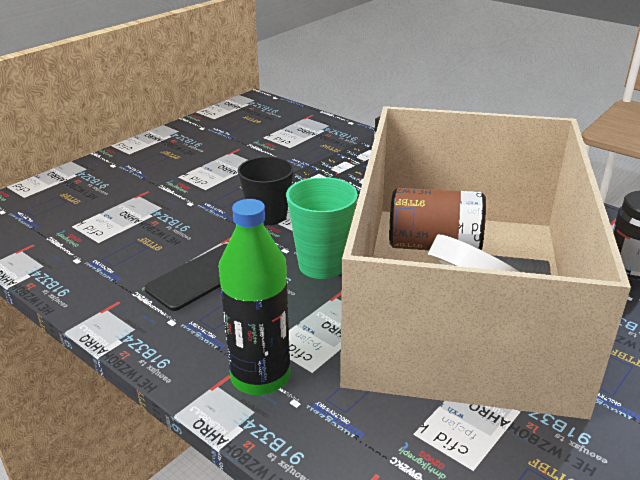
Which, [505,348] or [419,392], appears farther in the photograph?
[419,392]

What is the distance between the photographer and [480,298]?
2.120 ft

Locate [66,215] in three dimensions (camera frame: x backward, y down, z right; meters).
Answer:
(-1.047, -0.037, -0.387)

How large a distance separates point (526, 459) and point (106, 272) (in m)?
0.58

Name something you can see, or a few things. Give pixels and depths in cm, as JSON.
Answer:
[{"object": "cup", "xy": [321, 227], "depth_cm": 85.1}, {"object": "phone", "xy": [188, 281], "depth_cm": 89.1}]

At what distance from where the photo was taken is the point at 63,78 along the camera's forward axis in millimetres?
1133

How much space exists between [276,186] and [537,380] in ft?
1.50

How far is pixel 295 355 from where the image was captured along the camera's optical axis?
2.577 ft

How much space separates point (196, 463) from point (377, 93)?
8.515ft

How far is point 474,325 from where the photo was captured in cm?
66.5

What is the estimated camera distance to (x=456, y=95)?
3.80 m

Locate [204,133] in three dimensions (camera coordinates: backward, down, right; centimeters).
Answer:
(-129.5, -20.1, -21.8)

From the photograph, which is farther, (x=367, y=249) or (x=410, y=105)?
(x=410, y=105)

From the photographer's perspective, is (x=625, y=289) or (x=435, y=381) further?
(x=435, y=381)

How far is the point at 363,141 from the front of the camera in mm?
1262

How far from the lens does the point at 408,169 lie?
39.40 inches

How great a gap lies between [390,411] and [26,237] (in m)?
0.60

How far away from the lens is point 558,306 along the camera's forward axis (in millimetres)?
635
